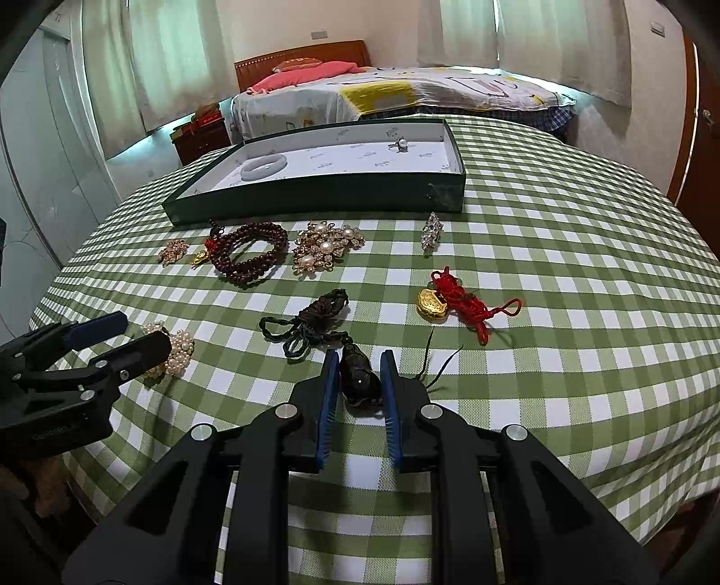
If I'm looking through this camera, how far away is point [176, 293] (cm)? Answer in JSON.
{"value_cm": 19.2}

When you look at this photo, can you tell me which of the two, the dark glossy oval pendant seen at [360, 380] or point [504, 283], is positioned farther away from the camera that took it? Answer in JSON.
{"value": "point [504, 283]"}

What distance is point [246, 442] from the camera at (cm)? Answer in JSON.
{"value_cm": 6.1}

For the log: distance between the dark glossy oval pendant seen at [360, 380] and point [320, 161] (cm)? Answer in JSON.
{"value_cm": 30.9}

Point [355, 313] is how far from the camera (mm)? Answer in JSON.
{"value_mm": 155}

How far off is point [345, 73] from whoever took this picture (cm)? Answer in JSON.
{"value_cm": 178.1}

